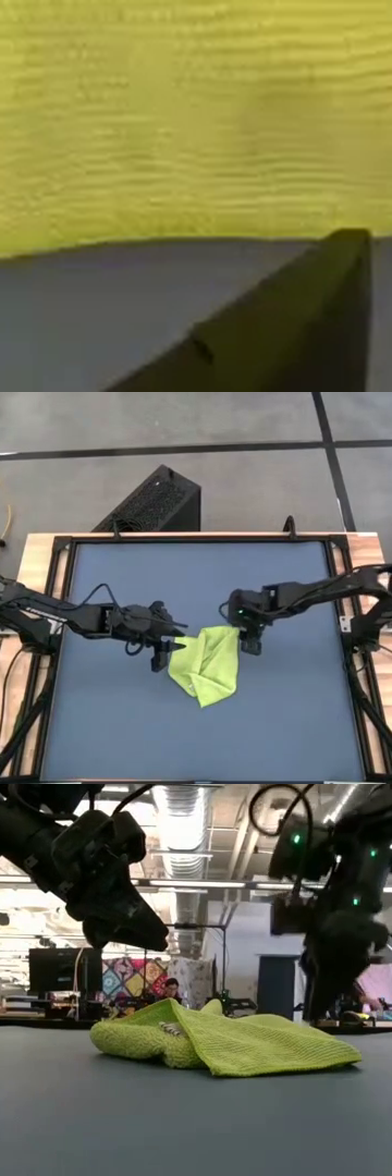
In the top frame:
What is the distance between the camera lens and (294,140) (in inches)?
4.38

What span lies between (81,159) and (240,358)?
5.5 cm

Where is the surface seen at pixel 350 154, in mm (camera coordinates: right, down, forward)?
(19, -5, 110)

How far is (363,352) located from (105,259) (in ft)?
0.212

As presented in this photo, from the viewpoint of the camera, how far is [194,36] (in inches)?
4.26

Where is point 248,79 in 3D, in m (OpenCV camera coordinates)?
(0.007, -0.014, 0.109)

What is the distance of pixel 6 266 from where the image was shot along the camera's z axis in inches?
6.12

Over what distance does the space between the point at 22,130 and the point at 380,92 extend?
0.152 feet

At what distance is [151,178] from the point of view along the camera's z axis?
0.393 feet

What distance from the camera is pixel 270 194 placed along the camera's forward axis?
0.382ft

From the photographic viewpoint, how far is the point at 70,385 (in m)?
0.152

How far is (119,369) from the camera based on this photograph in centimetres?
14.9

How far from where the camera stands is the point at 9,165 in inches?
4.85

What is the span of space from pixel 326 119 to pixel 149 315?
2.10 inches

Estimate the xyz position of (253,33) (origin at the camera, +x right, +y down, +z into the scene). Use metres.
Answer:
(0.007, -0.020, 0.106)

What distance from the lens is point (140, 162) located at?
119mm
